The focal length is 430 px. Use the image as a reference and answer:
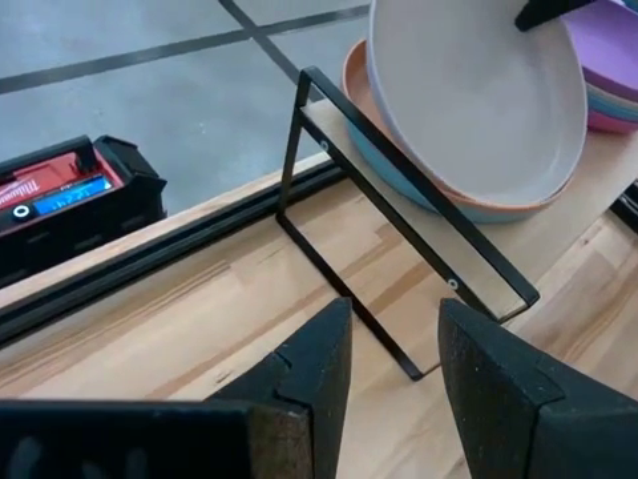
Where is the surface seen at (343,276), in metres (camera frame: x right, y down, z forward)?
(0.025, 0.035, 0.414)

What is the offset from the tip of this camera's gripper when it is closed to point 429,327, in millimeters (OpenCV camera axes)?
(85, 64, 294)

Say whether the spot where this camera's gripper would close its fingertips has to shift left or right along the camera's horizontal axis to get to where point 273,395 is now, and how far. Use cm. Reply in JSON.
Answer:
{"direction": "left", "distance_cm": 2.7}

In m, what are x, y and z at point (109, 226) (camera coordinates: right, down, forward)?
(-0.464, -0.028, 1.010)

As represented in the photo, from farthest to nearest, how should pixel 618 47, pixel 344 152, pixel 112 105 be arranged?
pixel 112 105, pixel 618 47, pixel 344 152

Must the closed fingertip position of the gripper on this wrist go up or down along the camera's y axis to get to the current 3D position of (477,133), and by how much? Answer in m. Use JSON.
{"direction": "up", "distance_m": 0.092}

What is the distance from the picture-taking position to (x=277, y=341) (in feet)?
1.203

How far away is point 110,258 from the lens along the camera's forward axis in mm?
359

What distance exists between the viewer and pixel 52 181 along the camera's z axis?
0.927m

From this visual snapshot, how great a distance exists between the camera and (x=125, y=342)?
1.126 ft

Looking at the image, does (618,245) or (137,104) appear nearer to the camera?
(618,245)

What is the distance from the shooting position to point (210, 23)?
6.710ft

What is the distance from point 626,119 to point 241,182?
131.5cm

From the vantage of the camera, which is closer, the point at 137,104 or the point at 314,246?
the point at 314,246

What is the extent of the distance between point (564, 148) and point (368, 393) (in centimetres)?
24.4

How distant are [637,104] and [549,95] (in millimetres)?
92

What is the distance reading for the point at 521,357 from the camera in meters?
0.070

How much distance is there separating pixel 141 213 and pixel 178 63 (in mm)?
1052

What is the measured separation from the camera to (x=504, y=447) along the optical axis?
0.221ft

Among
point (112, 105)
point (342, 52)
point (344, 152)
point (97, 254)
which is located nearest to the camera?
point (344, 152)

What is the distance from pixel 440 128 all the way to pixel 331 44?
209.2 cm

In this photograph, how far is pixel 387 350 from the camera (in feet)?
1.249

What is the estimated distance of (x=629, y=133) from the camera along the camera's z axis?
394mm

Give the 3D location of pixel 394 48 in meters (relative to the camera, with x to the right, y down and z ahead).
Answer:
(0.049, -0.124, 0.276)

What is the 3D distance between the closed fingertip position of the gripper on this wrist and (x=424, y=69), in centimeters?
23.1

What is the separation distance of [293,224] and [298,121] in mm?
135

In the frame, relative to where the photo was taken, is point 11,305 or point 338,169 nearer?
point 11,305
